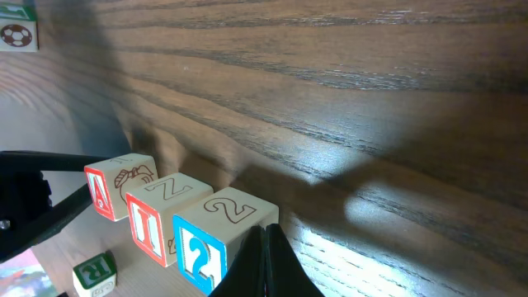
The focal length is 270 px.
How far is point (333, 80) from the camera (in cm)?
8.1
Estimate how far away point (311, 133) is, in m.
0.09
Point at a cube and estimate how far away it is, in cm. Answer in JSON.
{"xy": [213, 223], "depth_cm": 9.4}
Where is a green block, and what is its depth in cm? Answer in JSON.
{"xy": [94, 271], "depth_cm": 26.4}
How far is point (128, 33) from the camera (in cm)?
14.7
